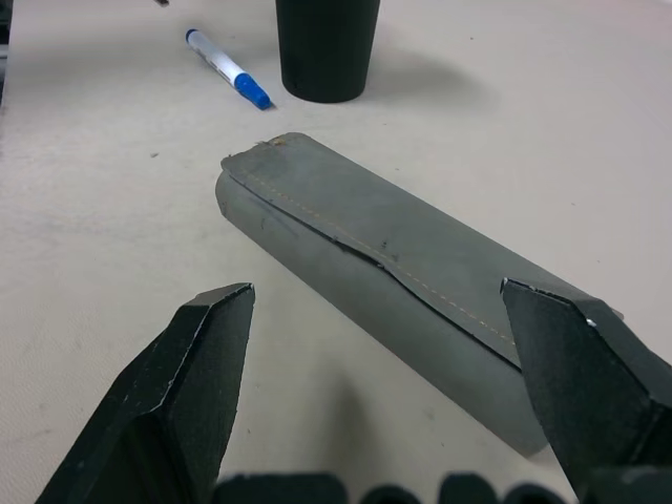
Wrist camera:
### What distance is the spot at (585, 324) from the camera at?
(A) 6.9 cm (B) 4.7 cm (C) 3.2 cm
A

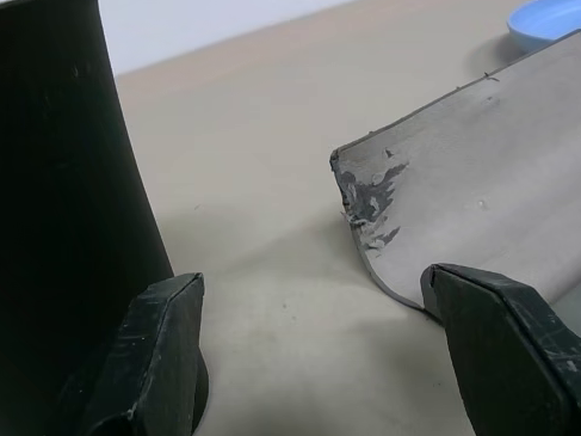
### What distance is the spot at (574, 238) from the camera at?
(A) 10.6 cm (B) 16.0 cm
B

